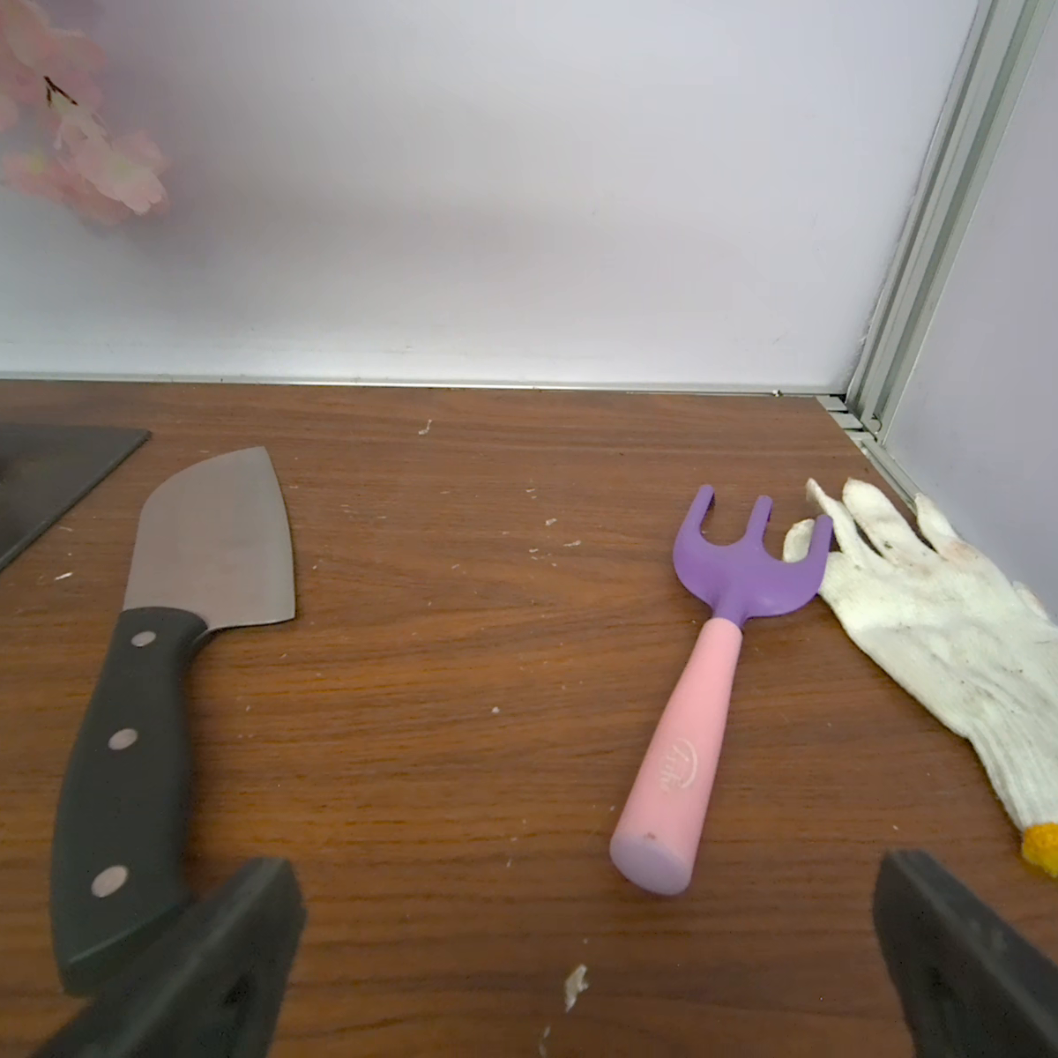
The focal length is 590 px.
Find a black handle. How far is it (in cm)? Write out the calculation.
Position in the image: (117, 846)
Opposite edges: (60, 797), (189, 805)
Size in pixels = sqrt((189 - 60)^2 + (805 - 797)^2) = 129 px
Physical size: about 3.9 cm
Depth = focal length * physical size / size in pixels = 590 * 3.9 / 129 = 17.8 cm
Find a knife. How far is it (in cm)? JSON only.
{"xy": [212, 548], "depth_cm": 30.0}
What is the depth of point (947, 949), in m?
0.070
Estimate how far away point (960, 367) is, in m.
0.441
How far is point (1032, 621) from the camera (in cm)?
27.9
